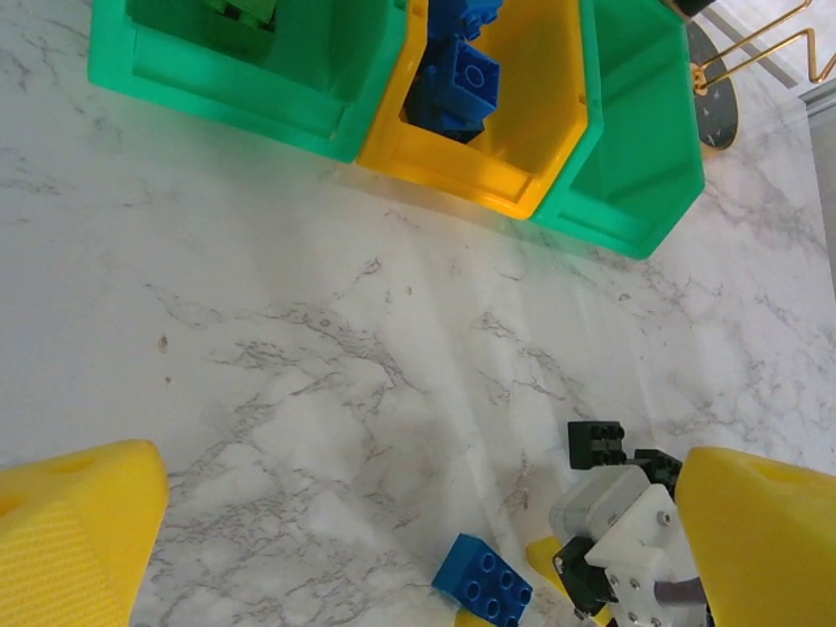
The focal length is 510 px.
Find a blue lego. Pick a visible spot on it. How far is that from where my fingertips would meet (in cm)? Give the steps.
Where the fingertips would meet: at (421, 470), depth ≈ 9.5 cm
Blue lego: at (474, 575), depth ≈ 26.5 cm
Forward = object depth − fingertip depth = 26.5 − 9.5 = 17.0 cm
Right of the fingertips ≈ 3.0 cm
Down from the fingertips ≈ 10.8 cm
Distance = √(forward² + right² + down²) = √(17.0² + 3.0² + 10.8²) = 20.4 cm
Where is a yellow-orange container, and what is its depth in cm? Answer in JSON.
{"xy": [532, 97], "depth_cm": 32.8}
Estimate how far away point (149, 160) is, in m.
0.24
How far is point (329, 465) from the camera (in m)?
0.26
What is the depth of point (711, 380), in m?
0.45
